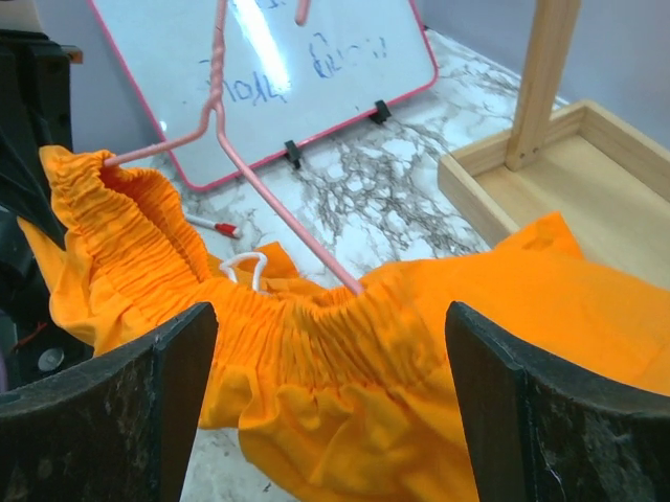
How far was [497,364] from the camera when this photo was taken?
9.6 cm

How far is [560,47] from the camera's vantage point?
48.0 cm

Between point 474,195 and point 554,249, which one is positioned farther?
point 474,195

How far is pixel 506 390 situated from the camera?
0.091 meters

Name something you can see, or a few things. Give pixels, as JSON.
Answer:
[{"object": "hanger", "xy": [290, 220]}]

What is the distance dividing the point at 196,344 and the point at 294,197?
52.6cm

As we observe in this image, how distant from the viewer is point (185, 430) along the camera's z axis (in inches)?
4.78

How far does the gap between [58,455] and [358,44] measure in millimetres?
691

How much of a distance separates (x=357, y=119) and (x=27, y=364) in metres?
0.534

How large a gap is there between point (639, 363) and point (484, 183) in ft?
0.974

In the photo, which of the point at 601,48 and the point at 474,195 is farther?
the point at 601,48

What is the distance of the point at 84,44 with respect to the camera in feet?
2.174

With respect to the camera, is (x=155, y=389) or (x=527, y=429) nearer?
(x=527, y=429)

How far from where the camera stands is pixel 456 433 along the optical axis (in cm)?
17.7

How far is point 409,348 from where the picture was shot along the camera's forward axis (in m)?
0.180

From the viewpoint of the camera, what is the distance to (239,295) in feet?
0.803

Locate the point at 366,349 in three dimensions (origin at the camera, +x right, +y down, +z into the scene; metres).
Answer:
(0.013, 0.040, 0.184)

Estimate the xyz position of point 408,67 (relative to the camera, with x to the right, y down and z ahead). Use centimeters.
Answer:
(11.3, -28.0, 68.9)
